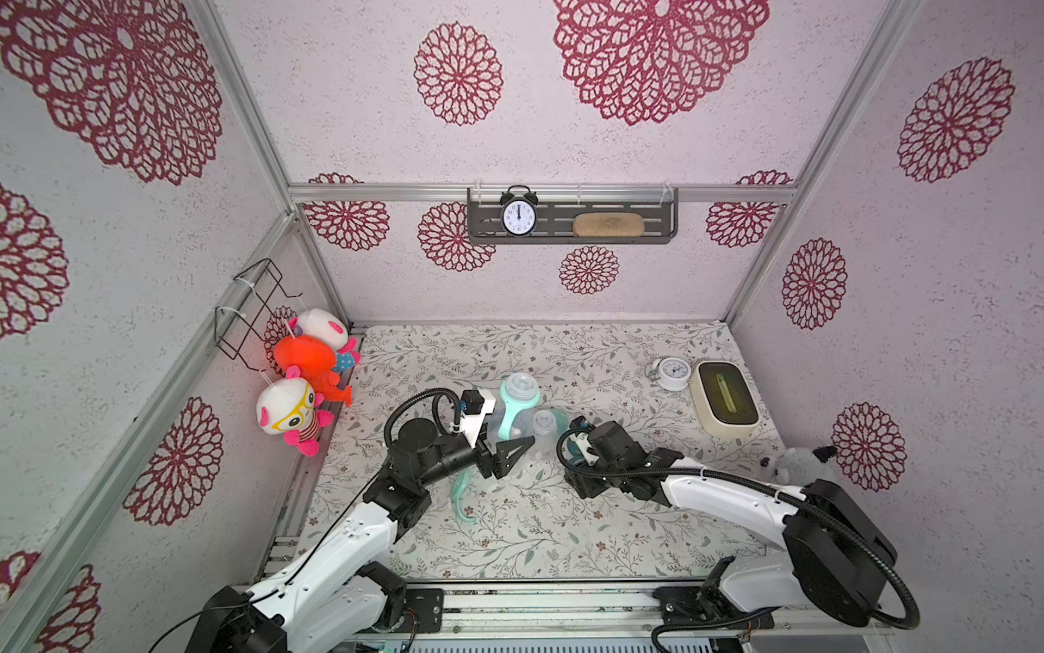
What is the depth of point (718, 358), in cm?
116.4
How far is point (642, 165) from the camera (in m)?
0.92
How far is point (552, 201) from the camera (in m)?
0.94
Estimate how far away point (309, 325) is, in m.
0.96
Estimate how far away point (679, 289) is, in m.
1.20
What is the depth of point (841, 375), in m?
0.86
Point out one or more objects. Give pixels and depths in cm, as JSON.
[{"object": "white small alarm clock", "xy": [674, 373], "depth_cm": 107.0}, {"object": "black alarm clock", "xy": [519, 216], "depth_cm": 91.7}, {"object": "white plush red striped outfit", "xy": [290, 404], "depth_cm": 82.2}, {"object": "cream box dark lid", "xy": [724, 401], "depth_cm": 98.7}, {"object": "white plush blue polka-dot outfit", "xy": [320, 324], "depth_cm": 95.5}, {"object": "orange plush toy", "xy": [314, 359], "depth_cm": 92.7}]
